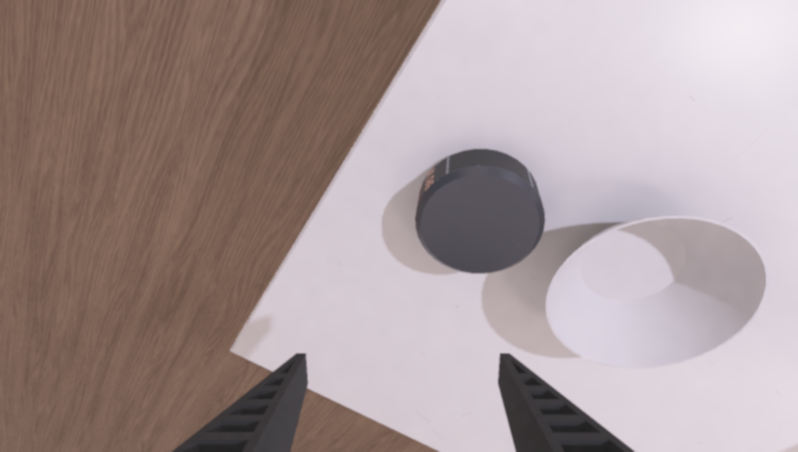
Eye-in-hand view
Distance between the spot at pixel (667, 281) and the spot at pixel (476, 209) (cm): 16.7
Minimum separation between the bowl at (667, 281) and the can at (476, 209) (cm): 2.0
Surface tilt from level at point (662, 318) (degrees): 53
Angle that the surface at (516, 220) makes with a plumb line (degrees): 90
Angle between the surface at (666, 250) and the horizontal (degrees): 0
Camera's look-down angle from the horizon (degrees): 56
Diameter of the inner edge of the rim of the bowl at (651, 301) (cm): 13.0
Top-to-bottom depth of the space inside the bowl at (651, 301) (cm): 4.1
